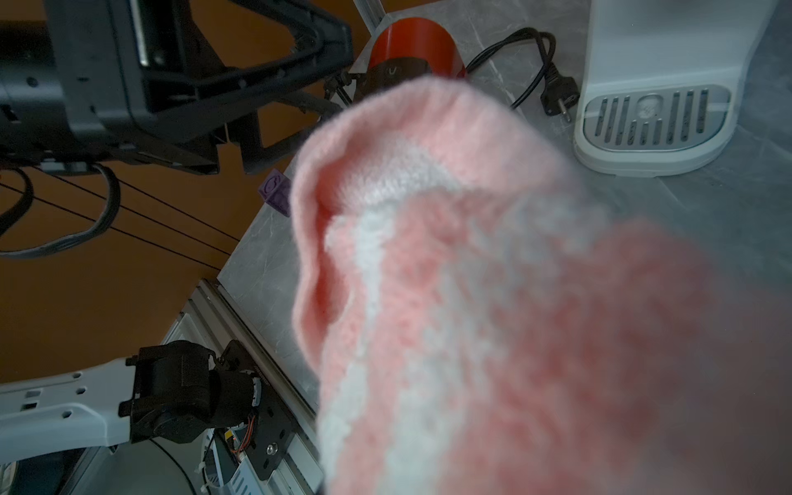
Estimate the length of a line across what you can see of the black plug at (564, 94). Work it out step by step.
Real size ≈ 3.9 cm
Opposite edges: (545, 87), (578, 99)
Apparent size = sqrt((578 - 545)^2 + (99 - 87)^2) = 35 px
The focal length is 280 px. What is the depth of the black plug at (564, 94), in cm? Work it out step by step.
Distance = focal length * real size / apparent size = 280 * 3.9 / 35 = 31.2 cm
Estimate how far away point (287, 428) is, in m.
0.344
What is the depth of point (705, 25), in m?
0.237
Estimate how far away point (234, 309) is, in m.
0.509
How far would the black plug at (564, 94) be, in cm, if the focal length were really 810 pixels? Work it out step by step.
Distance = focal length * real size / apparent size = 810 * 3.9 / 35 = 90.3 cm
